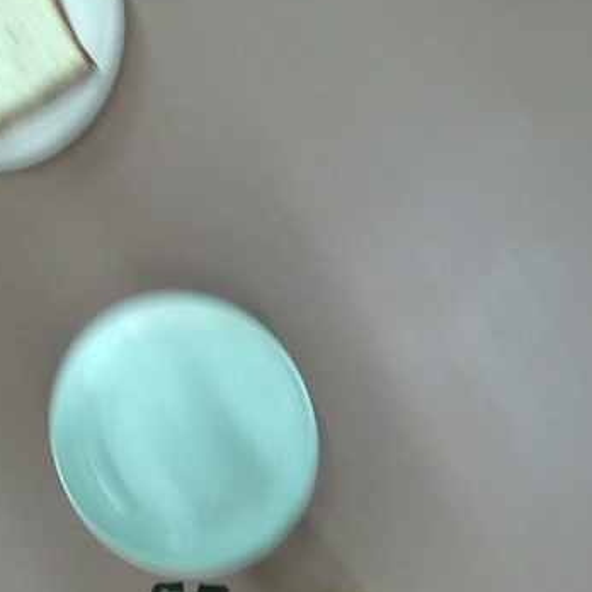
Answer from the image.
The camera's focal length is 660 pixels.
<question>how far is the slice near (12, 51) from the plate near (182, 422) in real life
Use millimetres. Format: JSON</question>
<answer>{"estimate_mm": 301}</answer>
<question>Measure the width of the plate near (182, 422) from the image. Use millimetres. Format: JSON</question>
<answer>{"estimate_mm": 197}</answer>
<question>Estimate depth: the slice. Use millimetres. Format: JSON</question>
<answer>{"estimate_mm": 481}</answer>
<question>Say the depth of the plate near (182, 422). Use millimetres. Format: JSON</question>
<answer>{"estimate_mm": 487}</answer>
